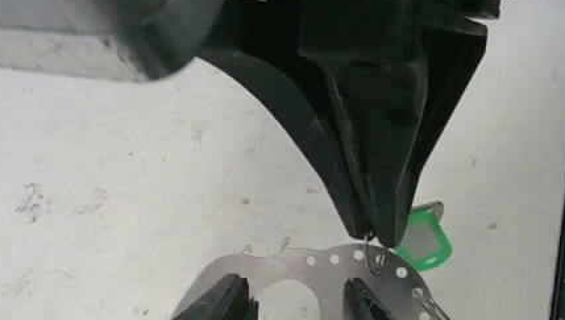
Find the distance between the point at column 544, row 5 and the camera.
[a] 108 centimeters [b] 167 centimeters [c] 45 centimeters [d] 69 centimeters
c
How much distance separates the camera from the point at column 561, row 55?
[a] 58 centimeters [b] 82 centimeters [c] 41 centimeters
c
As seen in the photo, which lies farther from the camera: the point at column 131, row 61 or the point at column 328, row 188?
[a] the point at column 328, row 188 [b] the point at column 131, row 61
a
